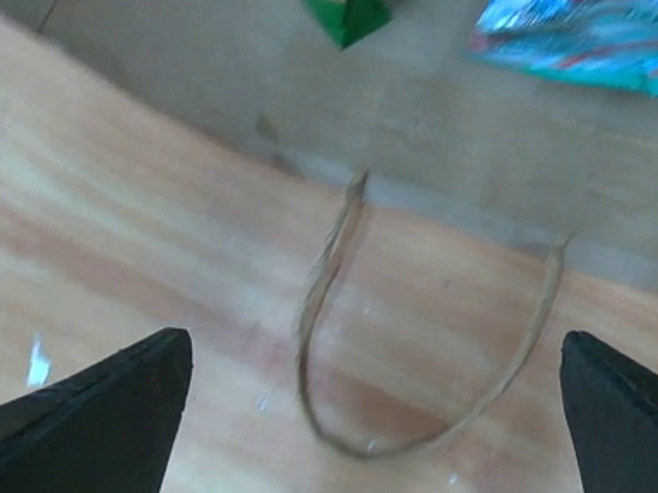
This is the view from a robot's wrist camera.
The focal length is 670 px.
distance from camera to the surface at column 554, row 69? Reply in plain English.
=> Maybe 175mm.
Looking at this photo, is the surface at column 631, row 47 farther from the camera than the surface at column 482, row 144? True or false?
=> false
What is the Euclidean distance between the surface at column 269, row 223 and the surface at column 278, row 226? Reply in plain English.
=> That's roughly 3mm.
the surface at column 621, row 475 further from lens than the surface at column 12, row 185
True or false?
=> false
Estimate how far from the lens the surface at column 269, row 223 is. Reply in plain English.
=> That's 237mm.
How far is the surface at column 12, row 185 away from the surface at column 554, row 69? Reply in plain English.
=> Approximately 194mm.
